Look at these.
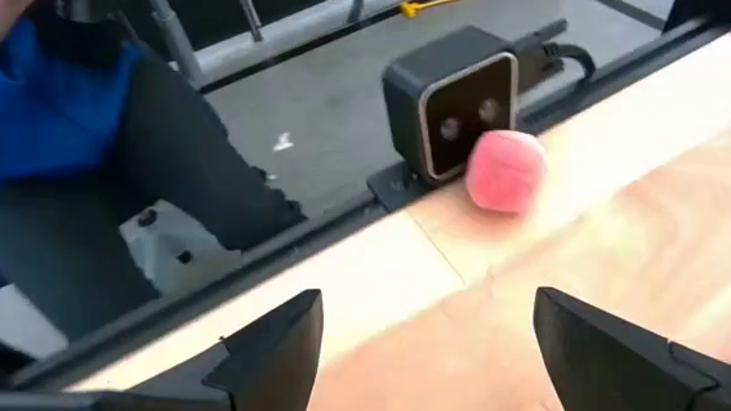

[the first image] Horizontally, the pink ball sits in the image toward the right.
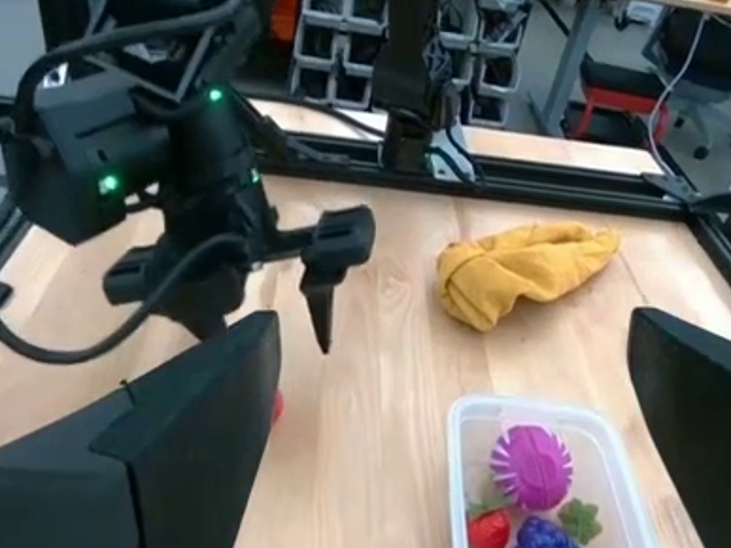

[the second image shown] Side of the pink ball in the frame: right.
